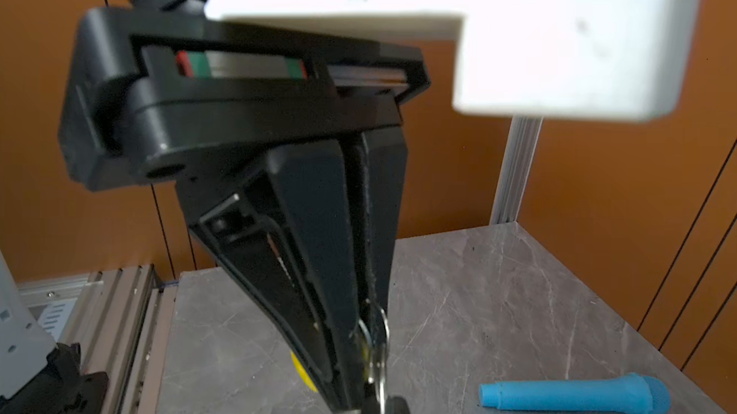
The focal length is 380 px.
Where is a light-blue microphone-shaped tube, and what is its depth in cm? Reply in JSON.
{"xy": [636, 395], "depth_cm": 46.3}
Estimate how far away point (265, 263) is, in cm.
12.0
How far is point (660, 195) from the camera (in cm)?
55.3
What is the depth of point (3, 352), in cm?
30.0
